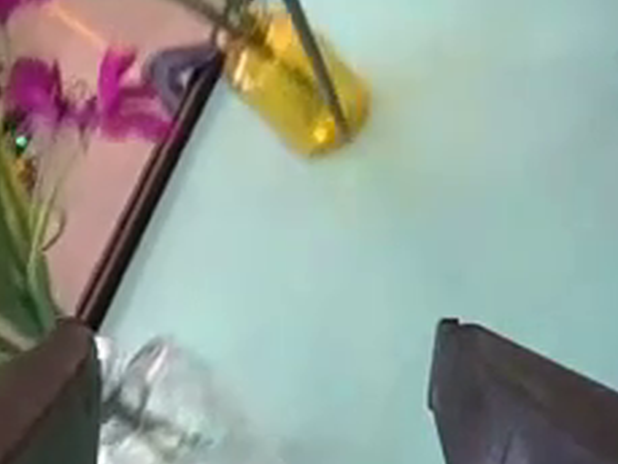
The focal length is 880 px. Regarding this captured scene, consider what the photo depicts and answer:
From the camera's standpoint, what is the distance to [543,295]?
0.408 metres

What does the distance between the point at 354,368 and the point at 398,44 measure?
229 millimetres

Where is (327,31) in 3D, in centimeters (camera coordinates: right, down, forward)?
(1.1, -14.3, 62.4)

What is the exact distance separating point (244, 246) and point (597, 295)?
0.749 ft

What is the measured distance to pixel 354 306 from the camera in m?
0.469

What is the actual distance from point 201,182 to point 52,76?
36.8cm

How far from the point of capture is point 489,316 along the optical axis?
418mm

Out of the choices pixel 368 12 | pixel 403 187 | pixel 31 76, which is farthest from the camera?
pixel 368 12

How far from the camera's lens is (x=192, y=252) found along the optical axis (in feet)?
1.901

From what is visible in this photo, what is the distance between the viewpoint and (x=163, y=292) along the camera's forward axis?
573 millimetres

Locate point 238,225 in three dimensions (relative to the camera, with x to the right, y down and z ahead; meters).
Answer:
(-0.047, -0.005, 0.564)

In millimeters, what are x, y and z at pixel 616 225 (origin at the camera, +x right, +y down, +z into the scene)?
(133, -3, 406)

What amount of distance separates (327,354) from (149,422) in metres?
0.126

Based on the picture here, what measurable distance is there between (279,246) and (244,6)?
143mm

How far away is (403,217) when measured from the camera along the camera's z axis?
486 millimetres

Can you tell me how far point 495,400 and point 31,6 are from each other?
209 mm

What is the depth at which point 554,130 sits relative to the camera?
45.6 cm

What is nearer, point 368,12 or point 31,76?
point 31,76

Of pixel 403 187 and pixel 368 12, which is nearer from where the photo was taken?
pixel 403 187

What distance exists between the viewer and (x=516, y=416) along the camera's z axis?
0.087 meters

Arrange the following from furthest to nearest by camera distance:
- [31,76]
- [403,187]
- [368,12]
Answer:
1. [368,12]
2. [403,187]
3. [31,76]

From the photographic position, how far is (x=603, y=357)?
0.376 meters
